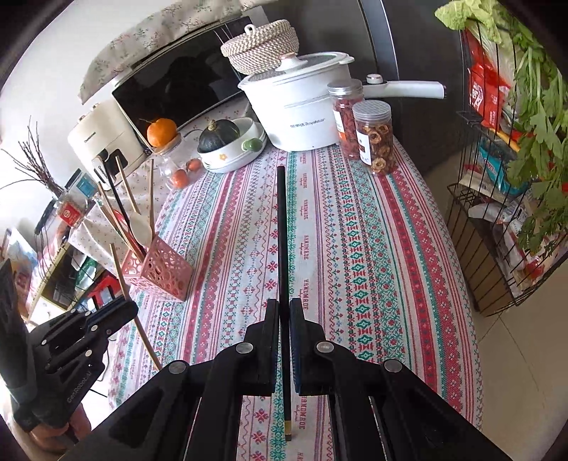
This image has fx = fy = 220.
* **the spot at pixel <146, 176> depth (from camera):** 598 mm
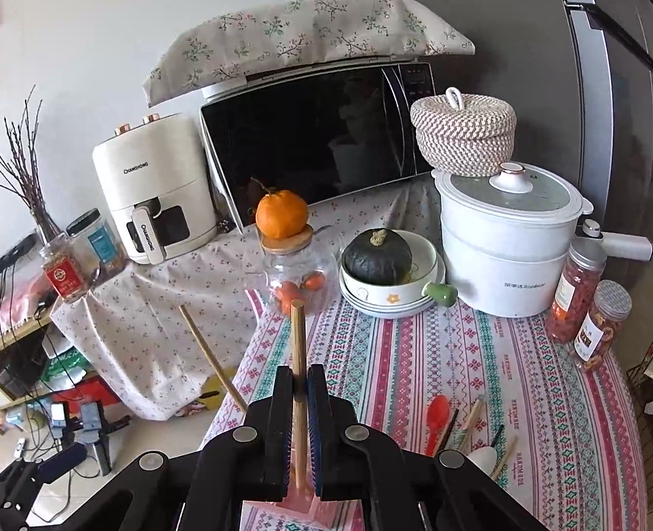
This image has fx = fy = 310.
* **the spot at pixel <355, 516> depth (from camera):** 228 mm
